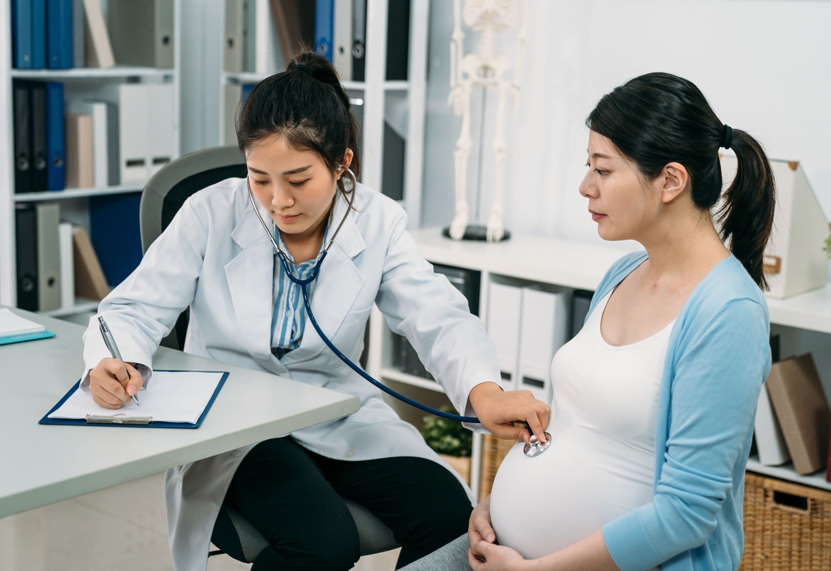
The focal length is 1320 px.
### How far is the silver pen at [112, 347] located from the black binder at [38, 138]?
The distance is about 1.62 metres.

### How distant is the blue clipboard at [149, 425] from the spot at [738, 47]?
I get 1.86 metres.

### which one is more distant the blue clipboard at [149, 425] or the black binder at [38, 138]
The black binder is further.

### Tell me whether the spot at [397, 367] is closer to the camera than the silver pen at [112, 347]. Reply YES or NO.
NO.

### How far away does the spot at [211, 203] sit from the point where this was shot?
About 2.34 metres from the camera.

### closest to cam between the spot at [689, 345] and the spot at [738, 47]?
The nearer one is the spot at [689, 345].

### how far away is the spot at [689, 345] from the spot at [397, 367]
Estimated: 1.85 metres.

